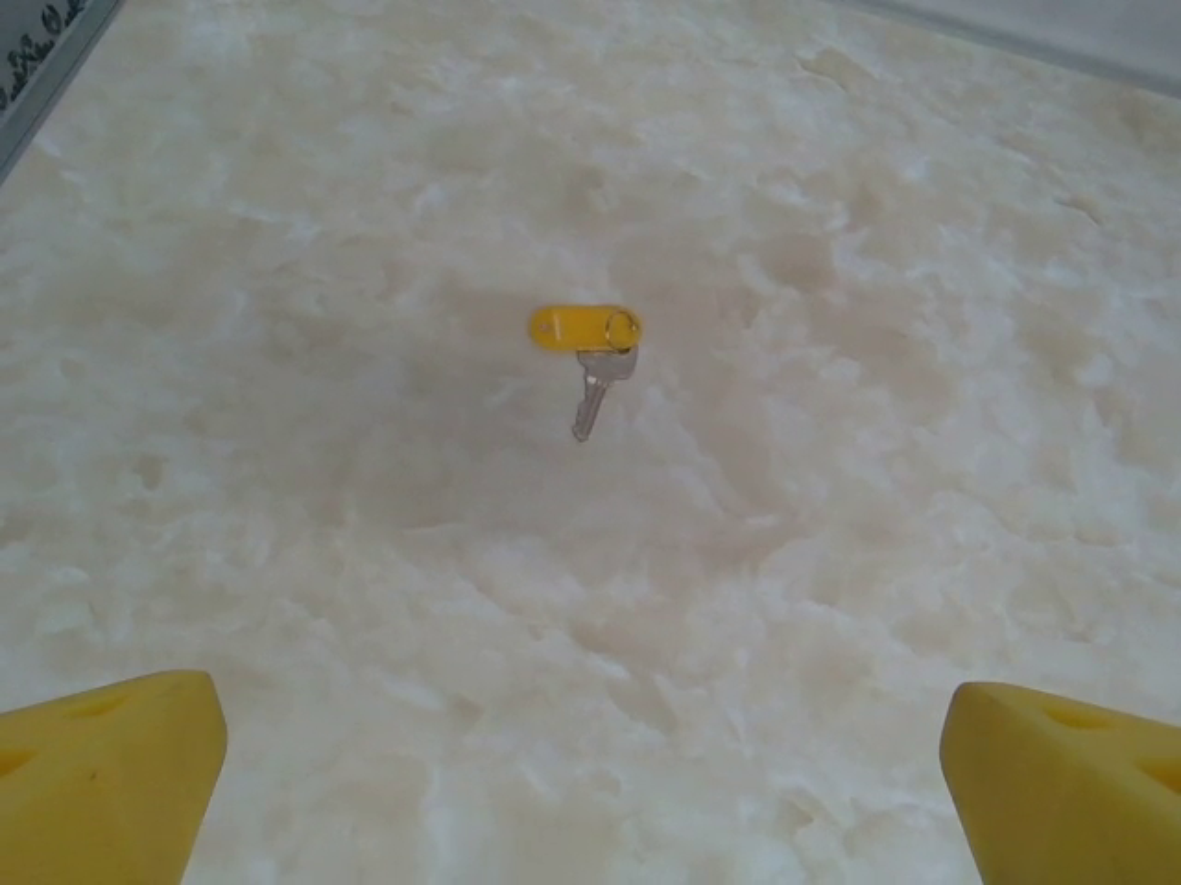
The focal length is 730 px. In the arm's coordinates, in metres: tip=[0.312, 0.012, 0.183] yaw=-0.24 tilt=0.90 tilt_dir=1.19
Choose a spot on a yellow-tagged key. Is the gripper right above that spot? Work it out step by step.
Yellow-tagged key: pixel (587, 336)
Spot straight below the gripper: (494, 755)
Offset right in the image ≈ 0.030 m
Offset up in the image ≈ 0.168 m
Image right, in the arm's axes = (cos(yaw), sin(yaw)) = (cos(-0.24), sin(-0.24)) = (0.971, -0.238)
Image up, in the arm's axes = (-sin(yaw), cos(yaw)) = (0.238, 0.971)
Move = offset right * image right + offset up * image up = 0.030 * (0.971, -0.238) + 0.168 * (0.238, 0.971) = (0.069, 0.156) m
Goal = tip + move = (0.312, 0.012) + (0.069, 0.156) = (0.381, 0.168) m
Length of the move = sqrt(0.069^2 + 0.156^2) = 0.171 m
Lined up (within 0.02 m)? 0.171 >= 0.02, so no
